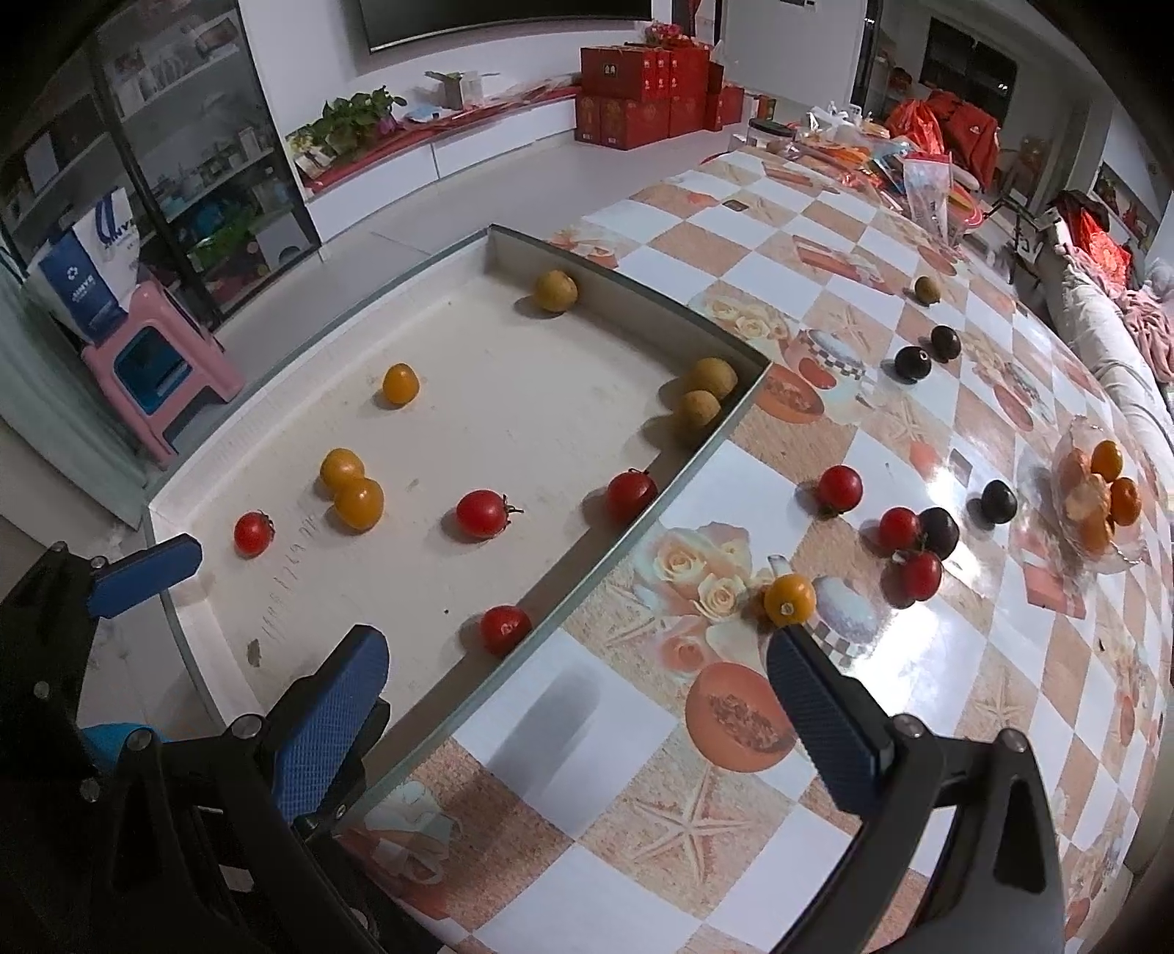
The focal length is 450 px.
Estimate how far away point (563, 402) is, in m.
0.223
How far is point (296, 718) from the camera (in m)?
0.066
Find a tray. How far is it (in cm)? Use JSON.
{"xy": [532, 405], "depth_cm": 22.2}
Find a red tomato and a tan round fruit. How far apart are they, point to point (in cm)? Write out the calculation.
Red tomato: pixel (503, 624), depth ≈ 15.3 cm
Tan round fruit: pixel (711, 376), depth ≈ 20.4 cm
Offset in the image plane ≈ 13.7 cm
Depth offset = 20.4 - 15.3 = 5.1 cm
Straight-line distance = √(offset in the image plane² + depth offset²) = √(13.7² + 5.1²) = 14.6 cm
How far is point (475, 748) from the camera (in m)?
0.151
